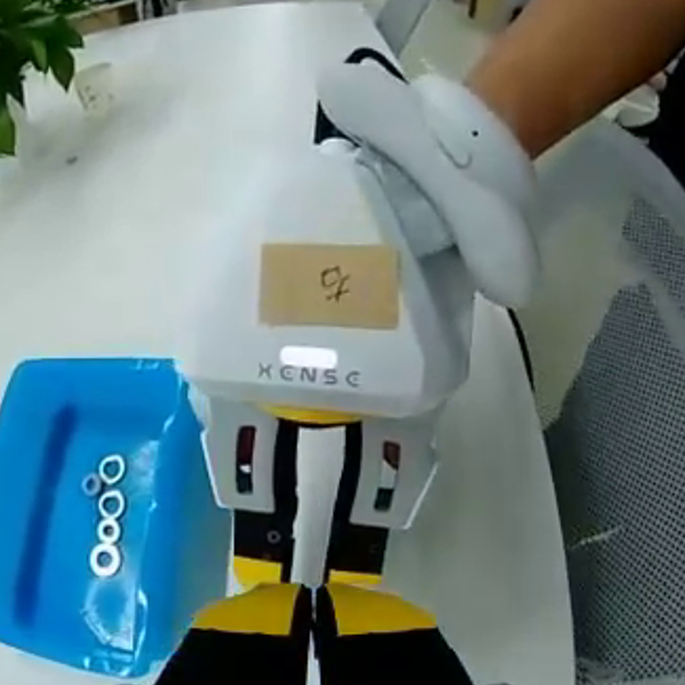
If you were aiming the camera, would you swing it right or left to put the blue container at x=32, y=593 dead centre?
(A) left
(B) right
(A) left
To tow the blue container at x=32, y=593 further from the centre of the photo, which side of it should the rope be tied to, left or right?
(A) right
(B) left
(B) left
